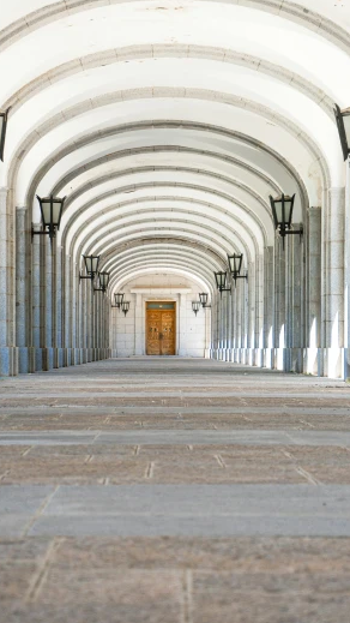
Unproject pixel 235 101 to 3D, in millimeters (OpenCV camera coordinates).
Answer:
(1270, -4405, 24035)

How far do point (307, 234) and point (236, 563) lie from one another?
22521 mm

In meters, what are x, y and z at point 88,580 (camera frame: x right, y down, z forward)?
(-0.21, 0.66, 2.82)

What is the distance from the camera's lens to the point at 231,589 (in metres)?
2.73

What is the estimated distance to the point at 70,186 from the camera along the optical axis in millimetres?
32989

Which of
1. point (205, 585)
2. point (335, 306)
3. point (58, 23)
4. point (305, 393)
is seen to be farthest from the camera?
point (335, 306)

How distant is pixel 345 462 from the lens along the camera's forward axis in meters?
5.58

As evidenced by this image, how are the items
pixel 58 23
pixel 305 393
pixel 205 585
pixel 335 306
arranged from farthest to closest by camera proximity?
pixel 335 306 → pixel 58 23 → pixel 305 393 → pixel 205 585

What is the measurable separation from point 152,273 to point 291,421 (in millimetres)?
66341

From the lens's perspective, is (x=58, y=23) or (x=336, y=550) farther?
(x=58, y=23)

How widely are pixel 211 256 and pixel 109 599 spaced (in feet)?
177

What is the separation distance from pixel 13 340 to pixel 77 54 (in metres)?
6.01

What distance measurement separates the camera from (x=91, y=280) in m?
46.4

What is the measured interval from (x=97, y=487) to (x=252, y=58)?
55.6 ft

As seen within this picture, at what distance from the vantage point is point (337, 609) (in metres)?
2.53

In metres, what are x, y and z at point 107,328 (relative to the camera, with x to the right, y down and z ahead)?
(-3.79, 0.94, 63.87)

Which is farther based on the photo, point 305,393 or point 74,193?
point 74,193

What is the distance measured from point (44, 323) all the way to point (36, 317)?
73cm

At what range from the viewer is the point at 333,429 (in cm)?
793

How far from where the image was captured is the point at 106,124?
26.9 m

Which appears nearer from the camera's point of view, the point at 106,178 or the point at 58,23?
the point at 58,23

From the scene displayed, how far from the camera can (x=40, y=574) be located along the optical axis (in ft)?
9.46

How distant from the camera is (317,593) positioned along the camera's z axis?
106 inches
